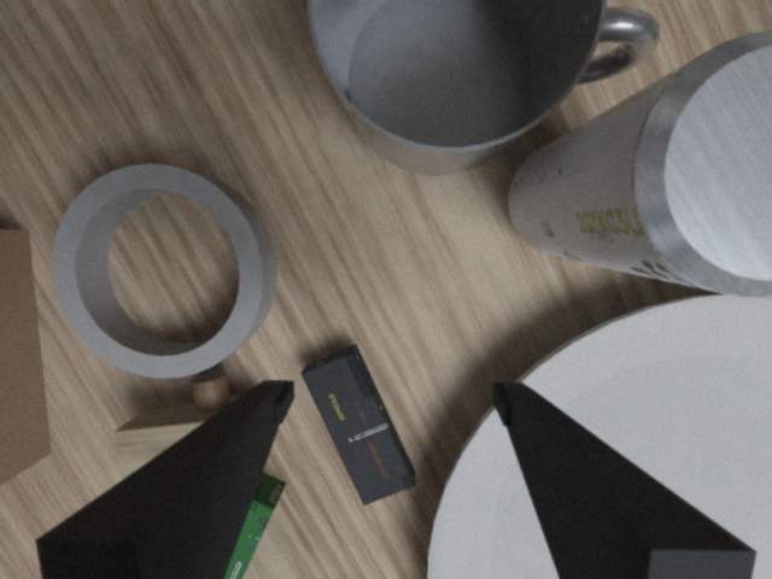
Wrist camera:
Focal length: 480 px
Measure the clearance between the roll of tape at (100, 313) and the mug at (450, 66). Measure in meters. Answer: 0.063 m
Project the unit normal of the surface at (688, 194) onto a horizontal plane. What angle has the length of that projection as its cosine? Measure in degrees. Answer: 90°
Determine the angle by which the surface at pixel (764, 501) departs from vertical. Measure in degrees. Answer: 90°
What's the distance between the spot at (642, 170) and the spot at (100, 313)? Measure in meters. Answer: 0.231 m
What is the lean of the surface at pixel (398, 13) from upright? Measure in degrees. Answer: 90°
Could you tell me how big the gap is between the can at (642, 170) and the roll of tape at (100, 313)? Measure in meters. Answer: 0.114 m
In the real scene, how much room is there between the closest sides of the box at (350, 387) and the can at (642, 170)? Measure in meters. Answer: 0.094 m
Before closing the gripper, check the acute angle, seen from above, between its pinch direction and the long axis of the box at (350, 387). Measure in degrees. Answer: 66°
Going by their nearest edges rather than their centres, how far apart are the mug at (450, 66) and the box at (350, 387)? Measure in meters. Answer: 0.087 m
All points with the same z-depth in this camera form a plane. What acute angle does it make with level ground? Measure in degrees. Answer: 8°
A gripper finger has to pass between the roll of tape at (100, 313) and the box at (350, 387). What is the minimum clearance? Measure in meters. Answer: 0.030 m
